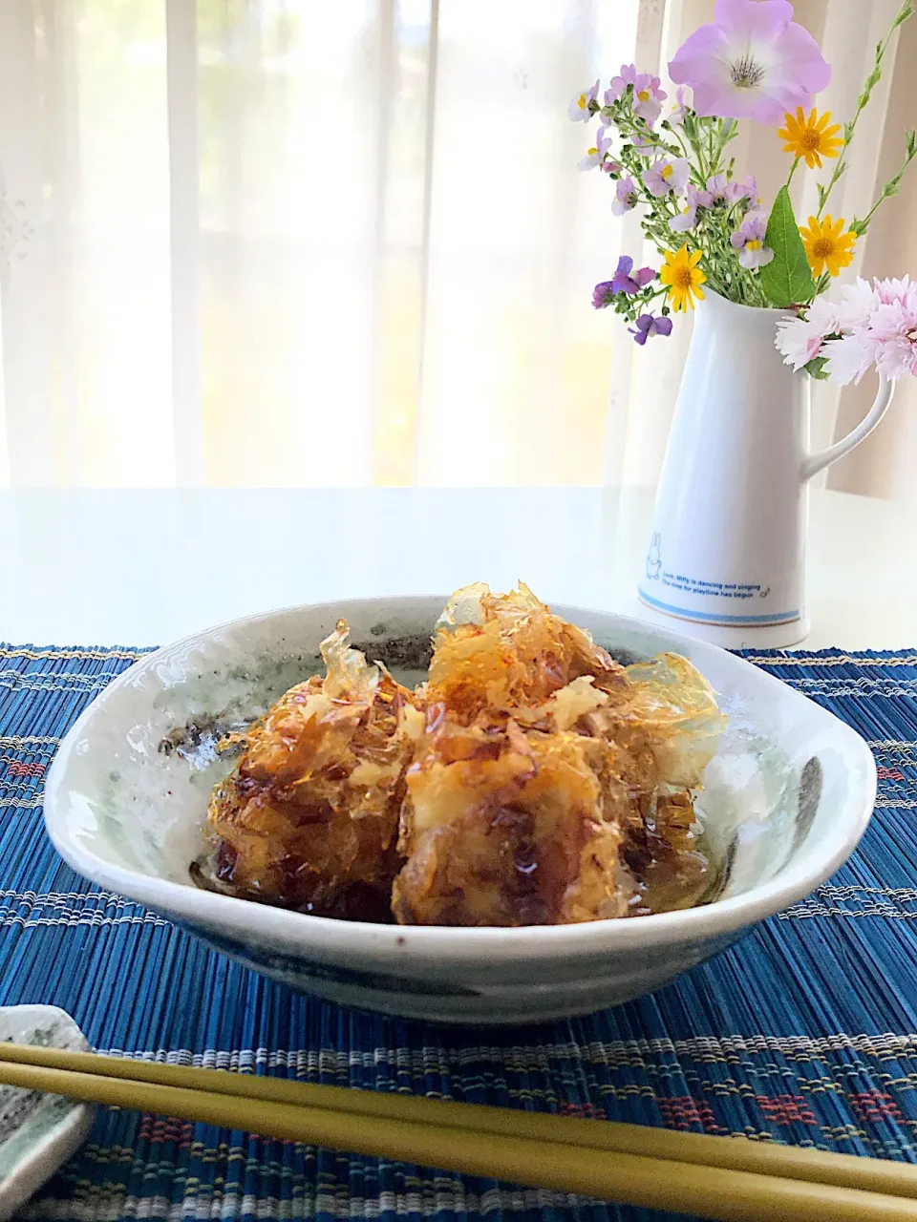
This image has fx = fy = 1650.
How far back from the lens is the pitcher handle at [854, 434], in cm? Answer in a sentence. The pitcher handle at [854, 434] lies at roughly 61.2 cm from the camera.
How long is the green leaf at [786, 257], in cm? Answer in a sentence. Taking its longest dimension, the green leaf at [786, 257] measures about 4.1 cm.
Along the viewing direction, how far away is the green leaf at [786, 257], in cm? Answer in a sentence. The estimated depth of the green leaf at [786, 257] from the camera is 57.6 cm.
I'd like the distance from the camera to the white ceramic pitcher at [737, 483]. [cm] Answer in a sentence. The distance from the camera to the white ceramic pitcher at [737, 483] comes out to 60.1 cm.
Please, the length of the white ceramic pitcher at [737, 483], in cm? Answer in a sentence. At full length, the white ceramic pitcher at [737, 483] measures close to 12.3 cm.
